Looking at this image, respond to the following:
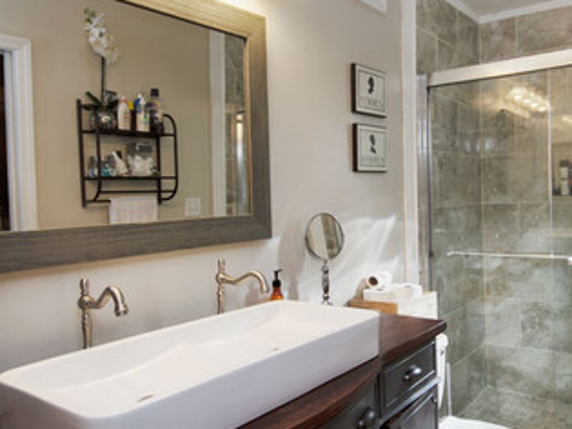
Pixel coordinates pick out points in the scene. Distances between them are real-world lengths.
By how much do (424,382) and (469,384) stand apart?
1.36m

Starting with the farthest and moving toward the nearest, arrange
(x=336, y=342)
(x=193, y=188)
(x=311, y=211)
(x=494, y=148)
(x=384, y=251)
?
(x=494, y=148), (x=384, y=251), (x=311, y=211), (x=193, y=188), (x=336, y=342)

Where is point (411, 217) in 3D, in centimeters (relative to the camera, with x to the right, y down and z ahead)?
(62, 1, 253)

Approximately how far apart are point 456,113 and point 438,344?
4.08ft

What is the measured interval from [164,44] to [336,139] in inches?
32.3

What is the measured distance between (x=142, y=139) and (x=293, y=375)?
77 centimetres

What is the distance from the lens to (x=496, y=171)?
9.41ft

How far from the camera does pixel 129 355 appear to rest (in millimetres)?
1278

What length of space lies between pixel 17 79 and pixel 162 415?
2.73 ft

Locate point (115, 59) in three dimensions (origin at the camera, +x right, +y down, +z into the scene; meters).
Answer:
(-0.43, -0.40, 1.44)

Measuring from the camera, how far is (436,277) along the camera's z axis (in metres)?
2.66

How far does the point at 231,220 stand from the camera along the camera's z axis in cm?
171

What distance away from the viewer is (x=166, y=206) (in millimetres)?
1542

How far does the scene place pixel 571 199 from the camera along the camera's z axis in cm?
259

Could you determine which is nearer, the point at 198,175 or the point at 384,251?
the point at 198,175

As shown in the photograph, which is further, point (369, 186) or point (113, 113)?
point (369, 186)

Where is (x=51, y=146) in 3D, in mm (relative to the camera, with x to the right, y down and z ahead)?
(-533, -159, 1328)

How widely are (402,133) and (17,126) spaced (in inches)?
68.2

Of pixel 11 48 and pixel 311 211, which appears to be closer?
pixel 11 48

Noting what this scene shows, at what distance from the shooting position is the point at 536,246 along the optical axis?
269 cm

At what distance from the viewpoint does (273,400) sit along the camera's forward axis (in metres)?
1.08

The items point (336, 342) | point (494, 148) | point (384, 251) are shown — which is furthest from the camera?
point (494, 148)

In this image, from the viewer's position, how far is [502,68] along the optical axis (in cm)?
243
